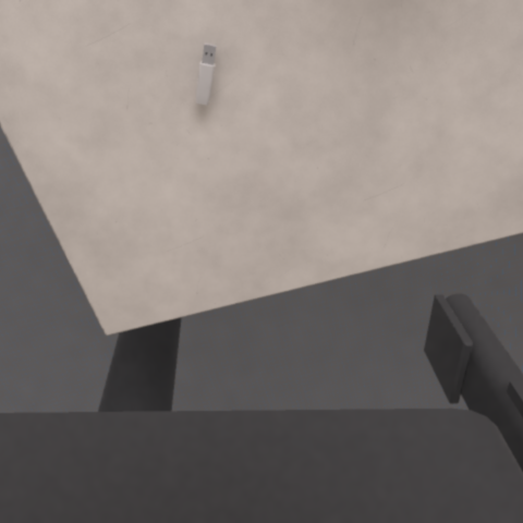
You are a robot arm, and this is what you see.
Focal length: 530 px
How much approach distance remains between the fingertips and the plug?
about 0.274 meters
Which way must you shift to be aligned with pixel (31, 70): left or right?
left
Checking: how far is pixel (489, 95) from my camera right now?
about 0.383 meters
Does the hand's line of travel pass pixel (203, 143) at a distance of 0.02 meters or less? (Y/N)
N
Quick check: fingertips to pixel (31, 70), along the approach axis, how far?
about 0.283 meters
